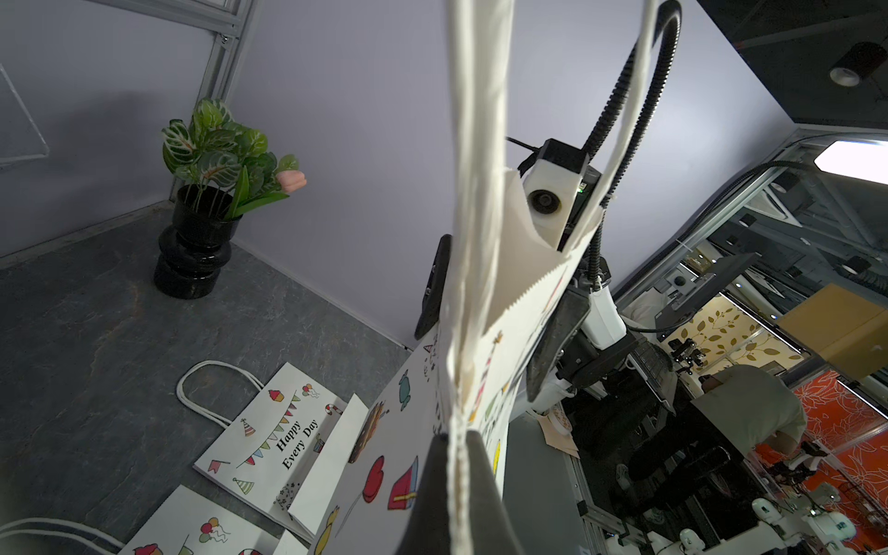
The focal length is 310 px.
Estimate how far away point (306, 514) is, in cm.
44.3
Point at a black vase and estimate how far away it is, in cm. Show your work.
Position in the image: (195, 247)
Edge pixels: (182, 298), (209, 187)
Size in pixels = √((209 − 182)² + (298 − 187)²) = 114 px
True size ≈ 19.5 cm
Depth = focal length × true size ÷ size in pixels = 310 × 19.5 ÷ 114 = 53.0 cm
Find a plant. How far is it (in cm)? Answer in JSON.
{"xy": [217, 155], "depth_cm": 48.7}
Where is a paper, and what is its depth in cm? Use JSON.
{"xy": [263, 453], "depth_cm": 47.8}
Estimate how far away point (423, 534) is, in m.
0.06
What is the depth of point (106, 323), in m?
0.47
